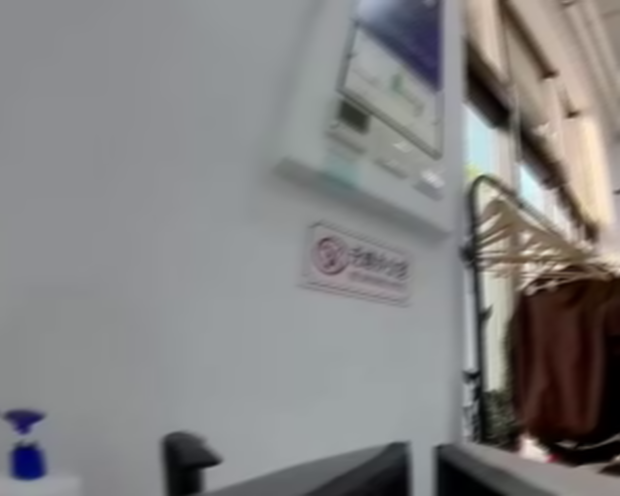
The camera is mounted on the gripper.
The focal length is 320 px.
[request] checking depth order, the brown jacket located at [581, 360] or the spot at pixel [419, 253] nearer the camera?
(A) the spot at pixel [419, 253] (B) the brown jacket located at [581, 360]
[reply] (A) the spot at pixel [419, 253]
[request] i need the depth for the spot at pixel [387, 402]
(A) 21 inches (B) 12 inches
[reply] (A) 21 inches
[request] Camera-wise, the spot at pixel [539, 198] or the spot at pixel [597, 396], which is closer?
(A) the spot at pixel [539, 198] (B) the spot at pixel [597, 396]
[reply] (B) the spot at pixel [597, 396]
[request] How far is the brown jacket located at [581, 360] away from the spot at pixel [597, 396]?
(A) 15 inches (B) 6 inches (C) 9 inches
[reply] (B) 6 inches
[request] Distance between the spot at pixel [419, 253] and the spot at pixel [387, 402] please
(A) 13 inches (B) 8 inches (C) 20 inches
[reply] (A) 13 inches
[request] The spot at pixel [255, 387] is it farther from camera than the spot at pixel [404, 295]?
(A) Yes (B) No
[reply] (B) No
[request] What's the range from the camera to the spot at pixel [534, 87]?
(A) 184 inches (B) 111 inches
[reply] (B) 111 inches
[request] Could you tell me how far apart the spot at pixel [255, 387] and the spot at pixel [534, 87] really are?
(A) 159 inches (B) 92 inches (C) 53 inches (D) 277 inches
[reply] (A) 159 inches
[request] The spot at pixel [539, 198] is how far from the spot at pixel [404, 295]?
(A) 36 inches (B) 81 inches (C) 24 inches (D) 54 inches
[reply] (B) 81 inches
